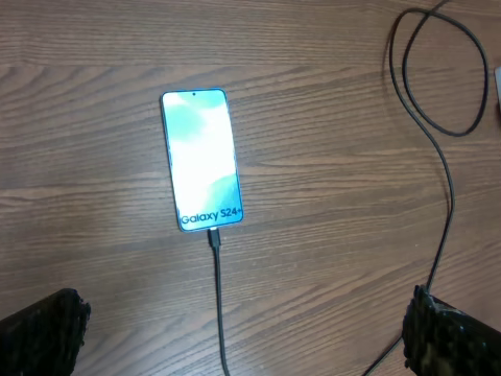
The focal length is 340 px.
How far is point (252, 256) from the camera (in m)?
0.408
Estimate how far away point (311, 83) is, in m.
0.444
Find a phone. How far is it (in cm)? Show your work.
Pixel: (196, 111)
Endpoints: (192, 90), (212, 227)
Apparent size = sqrt((212 - 192)^2 + (227 - 90)^2) = 138 px
Actual size: about 15.6 cm
Distance = focal length * actual size / apparent size = 340 * 15.6 / 138 = 38.4 cm
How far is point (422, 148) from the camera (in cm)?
50.1
